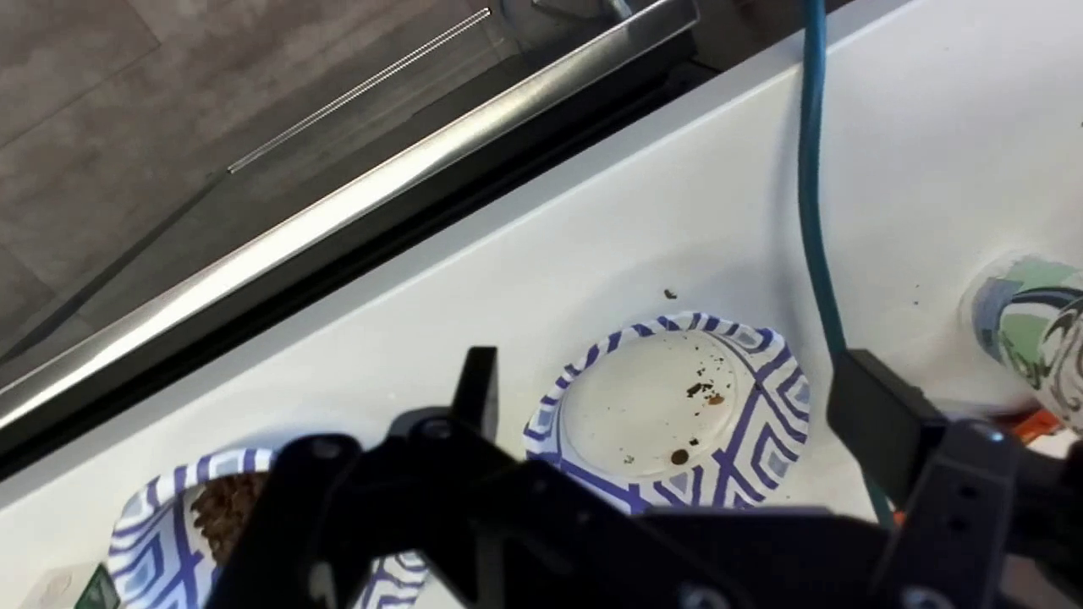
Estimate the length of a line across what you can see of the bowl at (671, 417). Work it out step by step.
Real span: about 13.9 cm
Opposite edges: (530, 418), (808, 405)
Span in pixels = sqrt((808 - 530)^2 + (418 - 405)^2) = 278 px
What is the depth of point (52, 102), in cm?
103.5
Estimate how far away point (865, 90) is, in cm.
27.7
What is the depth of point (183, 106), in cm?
105.4
